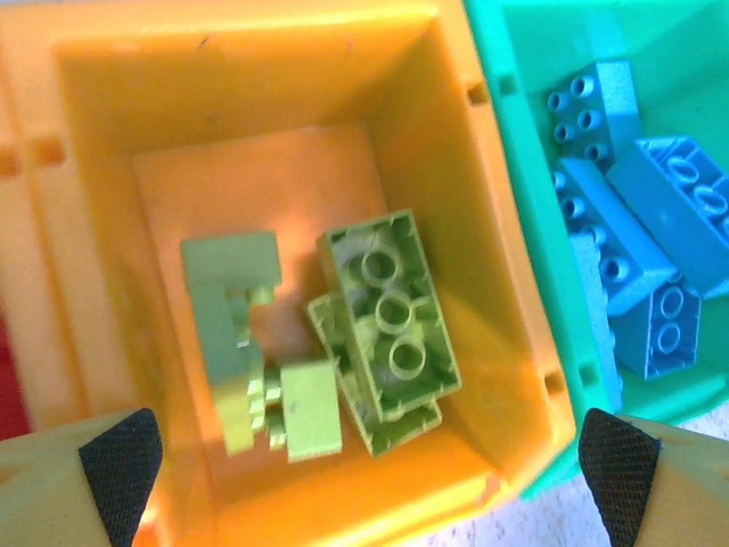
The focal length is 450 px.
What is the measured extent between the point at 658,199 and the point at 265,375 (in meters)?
0.16

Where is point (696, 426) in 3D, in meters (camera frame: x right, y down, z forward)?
(0.183, 0.085, 0.241)

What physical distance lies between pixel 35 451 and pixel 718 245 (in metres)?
0.20

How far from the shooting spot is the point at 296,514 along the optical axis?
0.511 ft

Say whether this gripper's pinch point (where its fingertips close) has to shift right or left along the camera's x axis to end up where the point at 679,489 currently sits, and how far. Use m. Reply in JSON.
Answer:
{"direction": "right", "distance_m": 0.046}

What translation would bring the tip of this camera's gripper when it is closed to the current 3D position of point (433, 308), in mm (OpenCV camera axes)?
(22, -22, 59)

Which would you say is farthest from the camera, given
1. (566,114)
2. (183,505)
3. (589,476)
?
(566,114)

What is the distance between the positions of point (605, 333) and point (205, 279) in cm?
14.1

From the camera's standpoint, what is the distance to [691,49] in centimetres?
18.1

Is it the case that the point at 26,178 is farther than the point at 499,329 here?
No

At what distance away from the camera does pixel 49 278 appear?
97mm

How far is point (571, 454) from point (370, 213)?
119mm

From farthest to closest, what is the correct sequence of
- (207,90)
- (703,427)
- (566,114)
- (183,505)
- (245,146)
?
1. (703,427)
2. (566,114)
3. (245,146)
4. (207,90)
5. (183,505)

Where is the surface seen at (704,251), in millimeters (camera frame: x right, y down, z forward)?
(122, -8, 157)

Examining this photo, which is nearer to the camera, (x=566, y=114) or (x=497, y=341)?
(x=497, y=341)

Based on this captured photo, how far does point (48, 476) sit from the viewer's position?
2.52 inches

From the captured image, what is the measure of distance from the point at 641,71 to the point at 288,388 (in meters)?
0.21

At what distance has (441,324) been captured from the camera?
15.2 centimetres

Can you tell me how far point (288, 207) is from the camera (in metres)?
0.19

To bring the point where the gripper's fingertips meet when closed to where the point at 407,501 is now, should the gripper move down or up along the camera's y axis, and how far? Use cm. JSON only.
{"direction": "down", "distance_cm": 4.4}

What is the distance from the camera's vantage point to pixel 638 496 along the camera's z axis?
7.5cm

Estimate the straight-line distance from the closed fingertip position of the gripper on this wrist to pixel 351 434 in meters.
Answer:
0.10

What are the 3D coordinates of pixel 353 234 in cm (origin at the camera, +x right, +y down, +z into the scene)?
(-0.4, -1.3, 14.9)

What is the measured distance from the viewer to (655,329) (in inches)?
7.56

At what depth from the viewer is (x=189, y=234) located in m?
0.17

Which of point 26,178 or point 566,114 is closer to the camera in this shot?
point 26,178

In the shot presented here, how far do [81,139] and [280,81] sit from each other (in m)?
0.06
